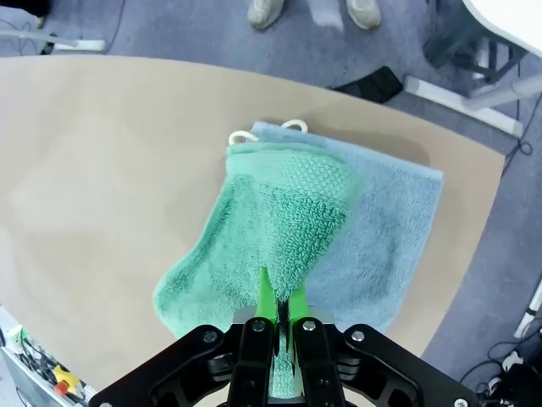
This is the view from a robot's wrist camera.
Q: Tell me the distance between the camera and pixel 148,316.
A: 373 millimeters
Q: Between pixel 22,153 and pixel 78,389, which is at greater depth?
A: Pixel 78,389
Q: Give the depth of pixel 188,246 relative to the camera.
A: 333 millimeters
Q: I'm trying to figure out if pixel 63,165 or pixel 461,225 is closer to the camera. Which?
A: Pixel 461,225
Q: Pixel 77,271 is how far from the camera?
A: 402 millimeters
